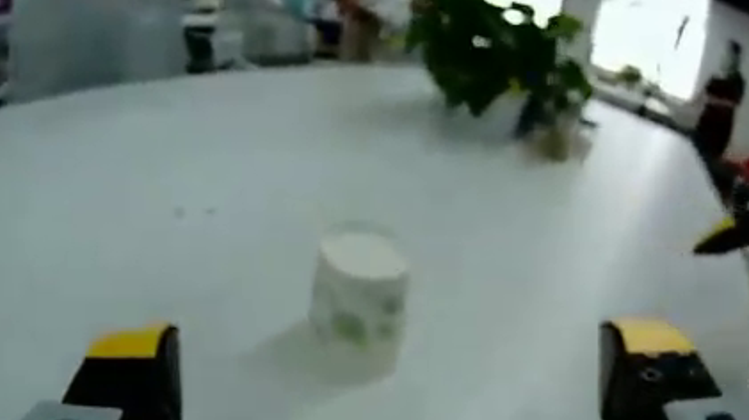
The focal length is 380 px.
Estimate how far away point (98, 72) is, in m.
0.675
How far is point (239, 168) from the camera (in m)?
0.447
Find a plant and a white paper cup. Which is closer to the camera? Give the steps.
Plant: at (481, 57), depth ≈ 61.9 cm
White paper cup: at (363, 271), depth ≈ 19.1 cm
Comparison: 19.1 < 61.9
Answer: white paper cup
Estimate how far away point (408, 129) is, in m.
0.704
